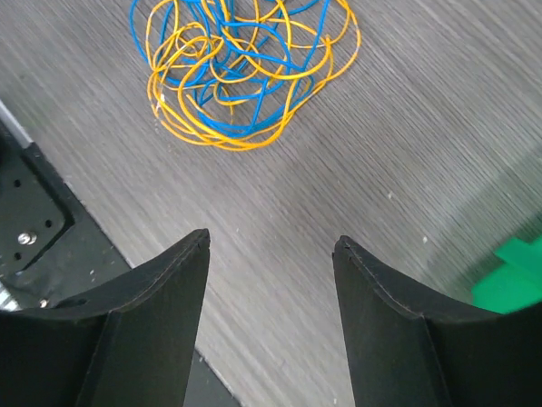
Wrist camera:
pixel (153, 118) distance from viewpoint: 24.9 cm
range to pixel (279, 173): 23.3 cm
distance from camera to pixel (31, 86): 26.9 cm
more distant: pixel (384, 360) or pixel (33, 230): pixel (33, 230)
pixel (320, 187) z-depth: 22.8 cm
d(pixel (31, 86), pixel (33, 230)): 10.9 cm
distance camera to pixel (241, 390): 25.4 cm
